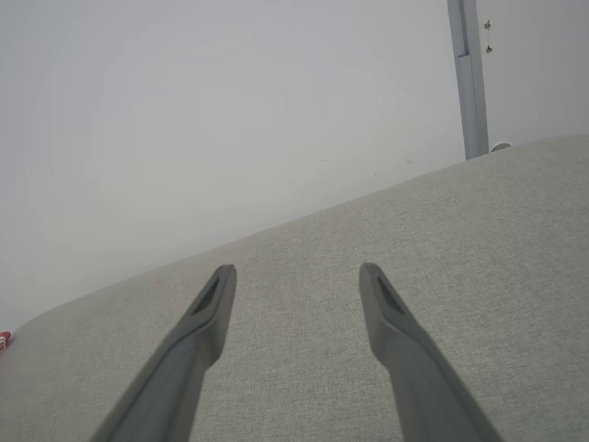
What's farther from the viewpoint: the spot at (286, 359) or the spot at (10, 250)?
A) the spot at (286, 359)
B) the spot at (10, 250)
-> B
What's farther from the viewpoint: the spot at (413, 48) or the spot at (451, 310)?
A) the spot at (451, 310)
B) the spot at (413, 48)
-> B
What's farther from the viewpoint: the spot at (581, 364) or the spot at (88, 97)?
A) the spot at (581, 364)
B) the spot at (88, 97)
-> B
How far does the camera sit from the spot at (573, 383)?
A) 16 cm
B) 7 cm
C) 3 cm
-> A
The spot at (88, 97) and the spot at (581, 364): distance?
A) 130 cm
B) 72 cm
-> B
